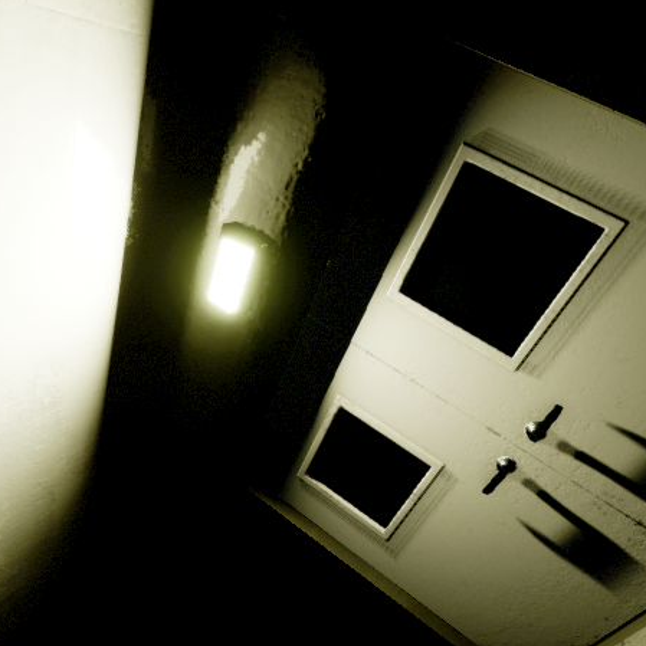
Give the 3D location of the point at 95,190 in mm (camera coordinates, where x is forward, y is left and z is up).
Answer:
(2386, 1127, 642)

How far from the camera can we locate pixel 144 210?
2731 mm

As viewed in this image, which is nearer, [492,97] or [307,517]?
[492,97]

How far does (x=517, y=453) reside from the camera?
246cm

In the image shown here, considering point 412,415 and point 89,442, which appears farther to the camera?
point 89,442

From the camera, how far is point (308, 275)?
2.64 metres

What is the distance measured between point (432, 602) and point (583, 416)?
177cm

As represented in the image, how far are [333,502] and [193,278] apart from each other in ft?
5.98

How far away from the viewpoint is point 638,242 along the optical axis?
6.49ft

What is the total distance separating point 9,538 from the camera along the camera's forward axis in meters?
3.13

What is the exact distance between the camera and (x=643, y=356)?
2066 millimetres

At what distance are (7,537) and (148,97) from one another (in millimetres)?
3028

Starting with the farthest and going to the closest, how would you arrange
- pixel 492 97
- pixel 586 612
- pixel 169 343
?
pixel 169 343 → pixel 586 612 → pixel 492 97

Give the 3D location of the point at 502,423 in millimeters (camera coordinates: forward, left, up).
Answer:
(2456, -982, -557)

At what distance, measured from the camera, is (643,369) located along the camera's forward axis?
2.08 m

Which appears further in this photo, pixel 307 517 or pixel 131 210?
pixel 307 517

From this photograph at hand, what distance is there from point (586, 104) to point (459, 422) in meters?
1.59

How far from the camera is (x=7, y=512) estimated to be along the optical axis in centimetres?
299

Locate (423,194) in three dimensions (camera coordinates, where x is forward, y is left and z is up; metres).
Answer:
(2.34, -0.50, 0.61)

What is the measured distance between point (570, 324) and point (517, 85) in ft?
3.49

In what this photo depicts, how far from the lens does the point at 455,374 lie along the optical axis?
2.51 metres

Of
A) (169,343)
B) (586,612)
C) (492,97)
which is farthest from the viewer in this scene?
(169,343)

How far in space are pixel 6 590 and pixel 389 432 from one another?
3277 millimetres
